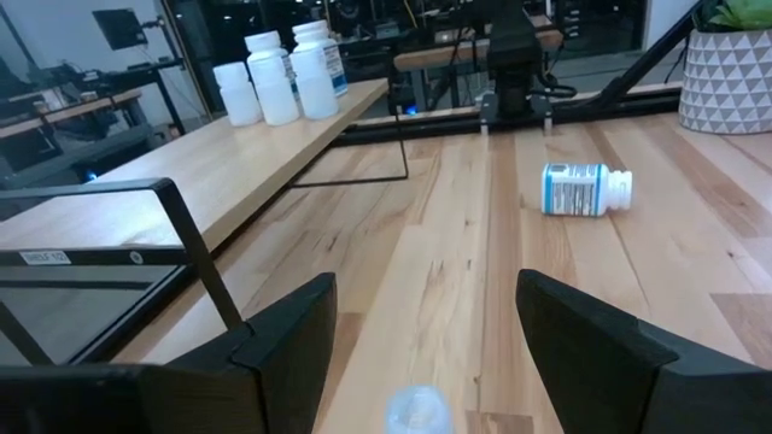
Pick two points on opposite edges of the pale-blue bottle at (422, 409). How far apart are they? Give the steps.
Physical size ≈ 3.1 cm
Opposite edges: (386, 409), (450, 409)
Size in the image = 450 - 386 = 64 px
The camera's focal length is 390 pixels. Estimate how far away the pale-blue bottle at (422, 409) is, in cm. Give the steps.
Distance from the camera = focal length · physical size / size in the image = 390 · 3.1 / 64 = 18.9 cm
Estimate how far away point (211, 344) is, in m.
0.066
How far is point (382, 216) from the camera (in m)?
0.500
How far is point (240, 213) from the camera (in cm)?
22.8
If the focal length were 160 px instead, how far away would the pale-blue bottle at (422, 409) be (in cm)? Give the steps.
Distance from the camera = focal length · physical size / size in the image = 160 · 3.1 / 64 = 7.8 cm
